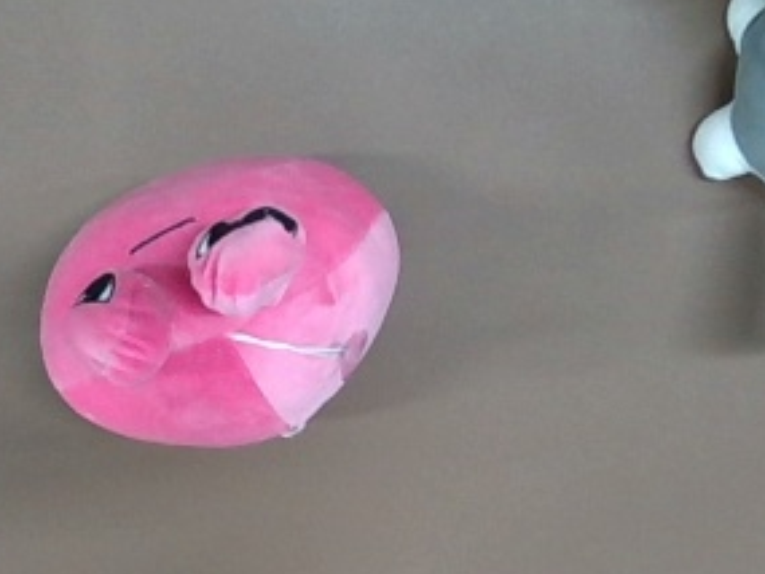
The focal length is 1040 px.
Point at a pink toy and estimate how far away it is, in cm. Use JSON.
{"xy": [218, 299], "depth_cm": 42.4}
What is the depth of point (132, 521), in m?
0.654
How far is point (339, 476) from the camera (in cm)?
64.5
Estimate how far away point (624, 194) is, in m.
0.598
